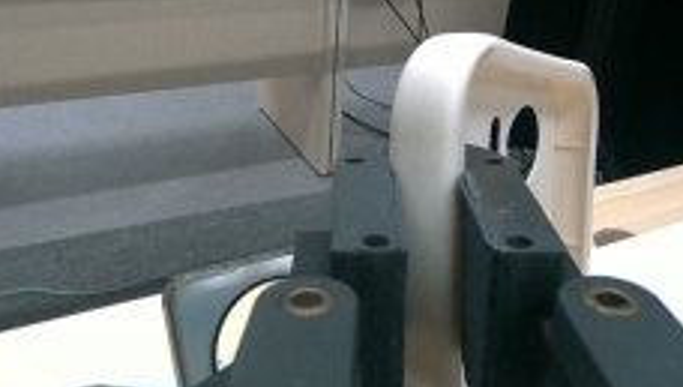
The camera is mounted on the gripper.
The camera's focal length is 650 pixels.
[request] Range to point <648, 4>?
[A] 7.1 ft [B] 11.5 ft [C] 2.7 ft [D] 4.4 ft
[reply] [D] 4.4 ft
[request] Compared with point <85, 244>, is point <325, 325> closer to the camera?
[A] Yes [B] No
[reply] [A] Yes
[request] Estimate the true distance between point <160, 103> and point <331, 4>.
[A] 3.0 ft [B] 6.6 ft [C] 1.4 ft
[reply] [A] 3.0 ft
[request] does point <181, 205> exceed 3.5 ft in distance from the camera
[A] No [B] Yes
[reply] [B] Yes
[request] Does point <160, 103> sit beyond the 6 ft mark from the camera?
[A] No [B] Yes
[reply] [B] Yes
